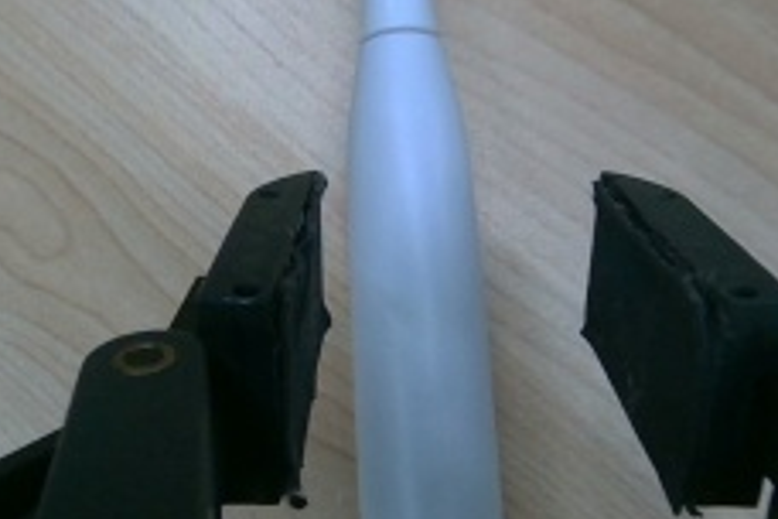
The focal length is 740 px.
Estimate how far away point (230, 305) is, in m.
0.073
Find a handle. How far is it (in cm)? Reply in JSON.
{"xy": [411, 288], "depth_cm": 13.1}
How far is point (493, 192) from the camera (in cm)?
15.3
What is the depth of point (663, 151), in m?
0.154
